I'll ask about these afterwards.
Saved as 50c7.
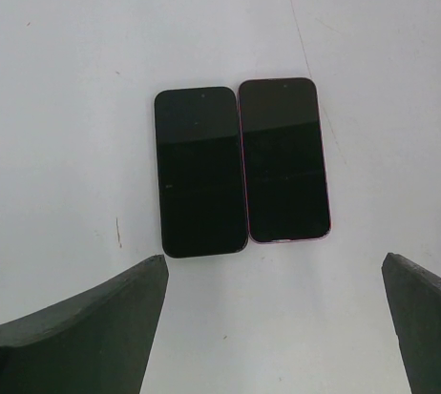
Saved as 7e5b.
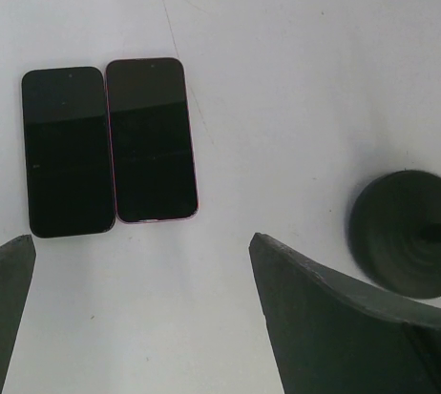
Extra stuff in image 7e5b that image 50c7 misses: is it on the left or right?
right
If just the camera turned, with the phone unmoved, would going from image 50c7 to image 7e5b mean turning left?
no
